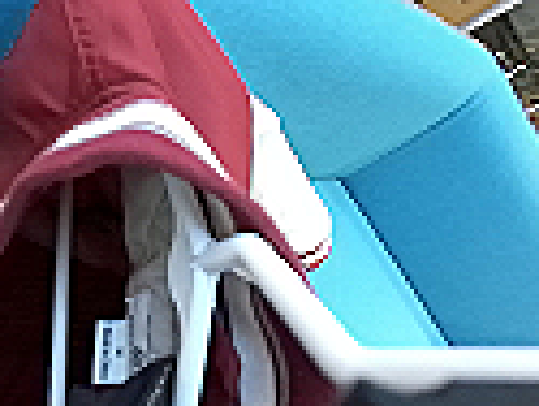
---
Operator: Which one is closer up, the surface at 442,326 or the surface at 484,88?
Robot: The surface at 484,88
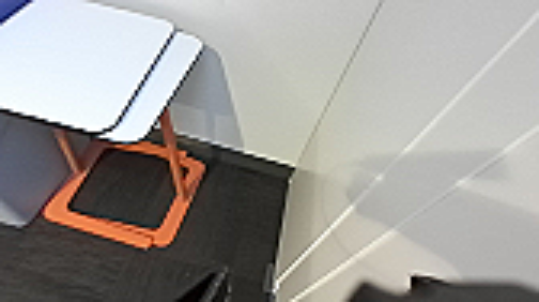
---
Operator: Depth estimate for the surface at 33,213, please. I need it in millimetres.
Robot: Approximately 1104 millimetres
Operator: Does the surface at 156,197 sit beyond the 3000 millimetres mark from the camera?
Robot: No
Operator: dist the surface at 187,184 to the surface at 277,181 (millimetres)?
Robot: Approximately 413 millimetres
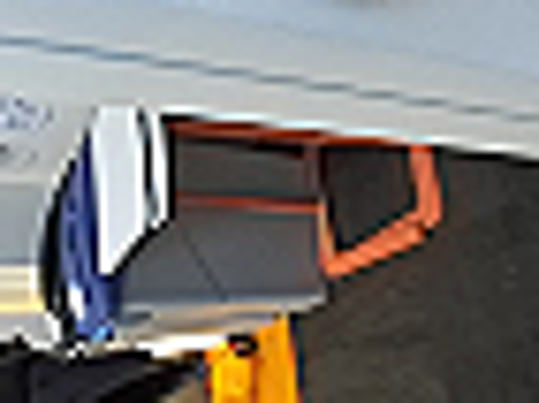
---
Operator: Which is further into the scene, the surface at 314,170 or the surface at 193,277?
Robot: The surface at 314,170
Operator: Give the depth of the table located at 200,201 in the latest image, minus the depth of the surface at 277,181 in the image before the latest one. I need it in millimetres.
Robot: 538 millimetres
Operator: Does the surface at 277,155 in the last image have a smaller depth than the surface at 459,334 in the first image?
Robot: No
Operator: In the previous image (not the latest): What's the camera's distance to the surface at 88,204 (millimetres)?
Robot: Approximately 1161 millimetres
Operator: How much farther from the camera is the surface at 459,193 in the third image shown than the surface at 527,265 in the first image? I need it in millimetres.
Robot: 730 millimetres
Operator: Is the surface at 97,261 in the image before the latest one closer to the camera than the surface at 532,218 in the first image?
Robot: No
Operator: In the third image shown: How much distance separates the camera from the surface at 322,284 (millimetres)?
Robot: Approximately 1964 millimetres
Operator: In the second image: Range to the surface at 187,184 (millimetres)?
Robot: Approximately 1279 millimetres
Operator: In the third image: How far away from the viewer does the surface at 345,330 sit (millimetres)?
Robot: Approximately 1898 millimetres
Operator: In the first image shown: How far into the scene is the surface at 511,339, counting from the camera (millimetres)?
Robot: Approximately 841 millimetres
